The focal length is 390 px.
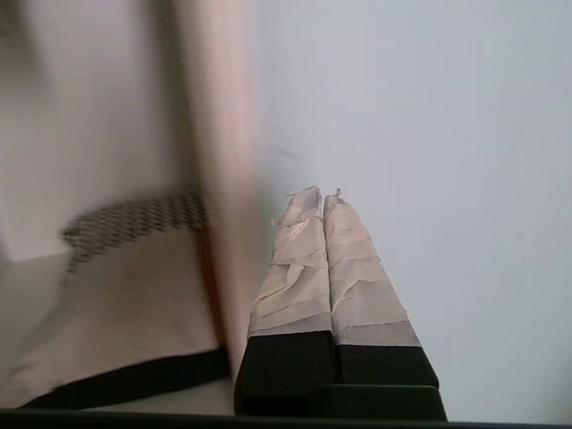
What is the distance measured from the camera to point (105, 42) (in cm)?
57.8

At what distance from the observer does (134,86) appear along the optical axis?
609 millimetres

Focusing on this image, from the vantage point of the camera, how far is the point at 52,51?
1.807 feet

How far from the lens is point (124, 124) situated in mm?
630

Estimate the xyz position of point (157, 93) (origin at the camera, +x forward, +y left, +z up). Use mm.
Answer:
(611, 204, 191)

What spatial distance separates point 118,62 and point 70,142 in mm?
149

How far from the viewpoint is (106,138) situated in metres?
0.630

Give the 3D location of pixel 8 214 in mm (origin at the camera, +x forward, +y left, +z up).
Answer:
(617, 450, 0)

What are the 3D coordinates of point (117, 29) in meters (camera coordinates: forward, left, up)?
(0.575, 0.252, 0.276)

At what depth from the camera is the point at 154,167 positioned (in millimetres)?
665

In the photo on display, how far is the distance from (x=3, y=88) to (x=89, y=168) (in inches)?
6.28

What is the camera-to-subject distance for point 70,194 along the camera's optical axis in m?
0.646

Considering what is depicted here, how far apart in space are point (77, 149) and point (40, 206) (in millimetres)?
118

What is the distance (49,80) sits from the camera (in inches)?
22.62

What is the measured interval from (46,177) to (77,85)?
0.160m

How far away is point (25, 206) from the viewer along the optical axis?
24.89 inches
